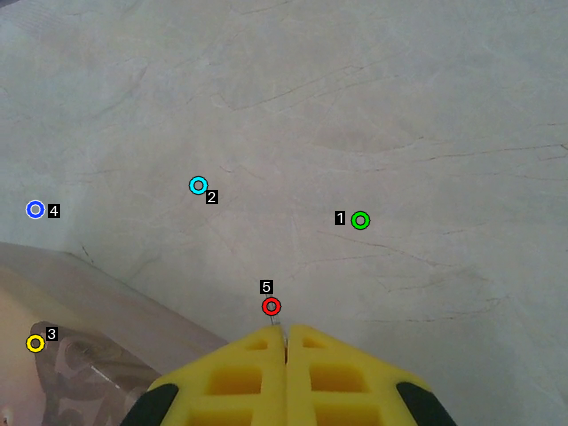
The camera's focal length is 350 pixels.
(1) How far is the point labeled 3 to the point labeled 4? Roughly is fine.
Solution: 199 mm
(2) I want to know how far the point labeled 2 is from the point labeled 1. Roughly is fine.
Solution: 101 mm
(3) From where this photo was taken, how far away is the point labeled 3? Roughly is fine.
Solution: 120 mm
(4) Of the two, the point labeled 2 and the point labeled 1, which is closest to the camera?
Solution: the point labeled 1
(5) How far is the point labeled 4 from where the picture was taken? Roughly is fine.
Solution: 277 mm
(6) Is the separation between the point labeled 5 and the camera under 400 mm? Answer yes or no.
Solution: yes
